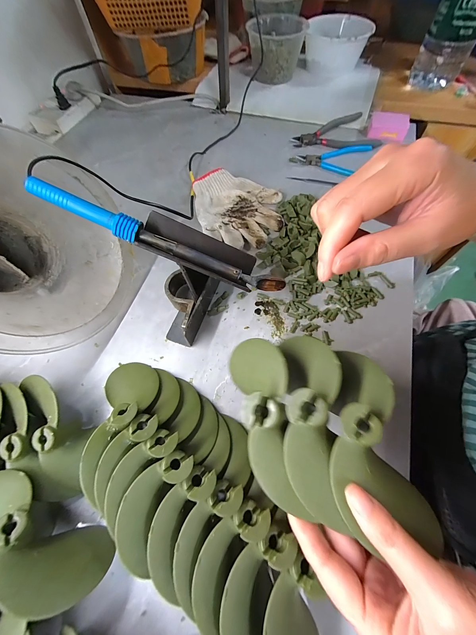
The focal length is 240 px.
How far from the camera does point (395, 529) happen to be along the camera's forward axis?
0.479 feet

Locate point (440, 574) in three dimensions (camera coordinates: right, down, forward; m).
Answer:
(0.111, 0.141, 0.131)

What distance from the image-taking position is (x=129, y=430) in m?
0.23

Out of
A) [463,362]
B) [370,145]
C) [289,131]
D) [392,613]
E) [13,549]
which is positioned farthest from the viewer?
[289,131]

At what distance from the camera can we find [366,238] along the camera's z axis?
0.15 m

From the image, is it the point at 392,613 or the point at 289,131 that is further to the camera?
the point at 289,131

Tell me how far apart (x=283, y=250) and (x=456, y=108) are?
23.17 inches

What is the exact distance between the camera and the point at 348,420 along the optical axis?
0.17m

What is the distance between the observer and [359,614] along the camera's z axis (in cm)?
14.0

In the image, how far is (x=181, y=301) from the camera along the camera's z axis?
313mm

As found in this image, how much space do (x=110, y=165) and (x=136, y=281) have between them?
1.169ft

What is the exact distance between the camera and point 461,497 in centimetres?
26.1

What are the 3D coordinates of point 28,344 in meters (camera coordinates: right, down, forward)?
(-0.219, 0.028, 0.249)

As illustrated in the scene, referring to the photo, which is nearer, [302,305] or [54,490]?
[54,490]

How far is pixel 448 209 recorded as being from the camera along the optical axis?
0.14 meters

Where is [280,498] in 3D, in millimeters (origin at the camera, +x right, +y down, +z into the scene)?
(31, 133, 175)

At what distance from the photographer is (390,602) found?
14.6 centimetres

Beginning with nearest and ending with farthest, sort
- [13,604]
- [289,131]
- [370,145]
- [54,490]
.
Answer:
[13,604] < [54,490] < [370,145] < [289,131]

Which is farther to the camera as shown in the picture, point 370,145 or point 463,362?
point 370,145

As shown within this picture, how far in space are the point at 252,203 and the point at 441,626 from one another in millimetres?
483

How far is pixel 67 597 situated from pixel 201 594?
0.10 metres

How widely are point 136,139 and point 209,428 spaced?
661mm

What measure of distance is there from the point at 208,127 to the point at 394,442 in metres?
0.71
